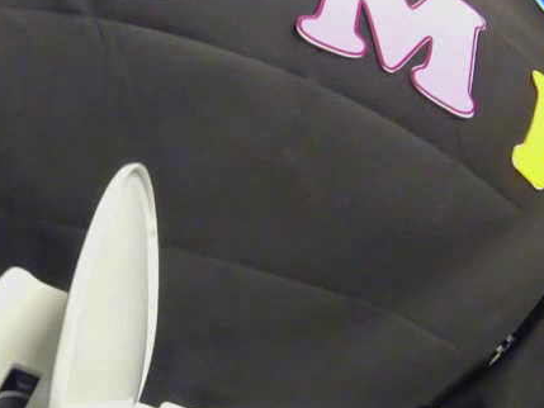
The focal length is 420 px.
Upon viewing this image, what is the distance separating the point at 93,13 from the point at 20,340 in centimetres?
51.5

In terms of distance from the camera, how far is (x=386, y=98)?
66.4 centimetres

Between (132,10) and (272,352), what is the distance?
0.76m

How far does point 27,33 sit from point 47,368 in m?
0.53

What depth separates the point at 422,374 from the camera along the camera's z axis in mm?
987

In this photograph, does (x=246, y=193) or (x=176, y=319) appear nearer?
(x=246, y=193)

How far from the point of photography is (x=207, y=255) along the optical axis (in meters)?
0.70

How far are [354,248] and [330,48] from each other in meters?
0.39

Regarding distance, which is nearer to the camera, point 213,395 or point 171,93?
point 171,93

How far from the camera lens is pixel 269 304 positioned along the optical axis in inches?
30.50

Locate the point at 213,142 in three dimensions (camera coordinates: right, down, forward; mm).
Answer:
(-82, -106, 630)

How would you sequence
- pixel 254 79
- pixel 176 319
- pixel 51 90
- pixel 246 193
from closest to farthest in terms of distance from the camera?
pixel 51 90 → pixel 254 79 → pixel 246 193 → pixel 176 319

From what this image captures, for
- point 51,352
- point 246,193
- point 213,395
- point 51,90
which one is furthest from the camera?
point 213,395

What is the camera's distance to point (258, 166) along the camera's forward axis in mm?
661

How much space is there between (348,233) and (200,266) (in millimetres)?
276

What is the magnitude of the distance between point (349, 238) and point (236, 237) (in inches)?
8.30

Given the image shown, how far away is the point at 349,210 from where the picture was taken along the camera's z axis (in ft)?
2.40

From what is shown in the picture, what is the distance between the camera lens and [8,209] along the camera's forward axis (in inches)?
22.69

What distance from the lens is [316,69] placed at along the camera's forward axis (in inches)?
24.46

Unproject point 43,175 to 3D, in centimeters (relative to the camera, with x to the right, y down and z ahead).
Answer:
(-34.2, -6.3, 57.5)

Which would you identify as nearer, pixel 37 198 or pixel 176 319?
pixel 37 198

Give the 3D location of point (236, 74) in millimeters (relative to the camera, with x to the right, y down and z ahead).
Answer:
(-32, -219, 598)

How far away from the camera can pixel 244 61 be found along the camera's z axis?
59.2 centimetres
